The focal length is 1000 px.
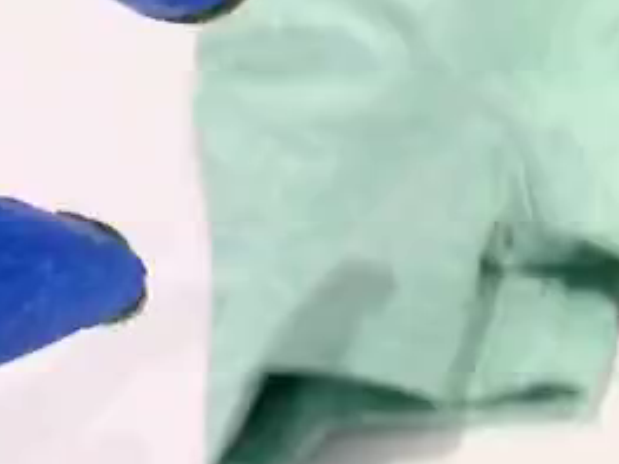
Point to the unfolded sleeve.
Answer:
(410, 370)

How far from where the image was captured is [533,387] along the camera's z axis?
0.154 meters

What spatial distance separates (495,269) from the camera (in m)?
0.166

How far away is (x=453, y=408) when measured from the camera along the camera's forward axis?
160mm

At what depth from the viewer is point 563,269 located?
0.161 meters

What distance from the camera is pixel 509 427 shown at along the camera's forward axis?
155mm

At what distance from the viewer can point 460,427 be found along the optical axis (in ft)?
0.524

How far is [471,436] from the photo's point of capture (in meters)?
0.158
